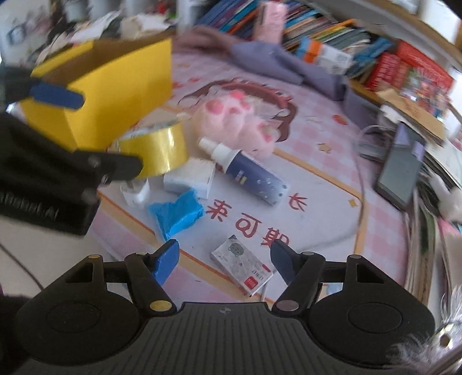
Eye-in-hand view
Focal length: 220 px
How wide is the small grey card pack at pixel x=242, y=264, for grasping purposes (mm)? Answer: 31 millimeters
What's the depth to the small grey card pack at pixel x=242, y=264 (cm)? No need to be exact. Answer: 19 centimeters
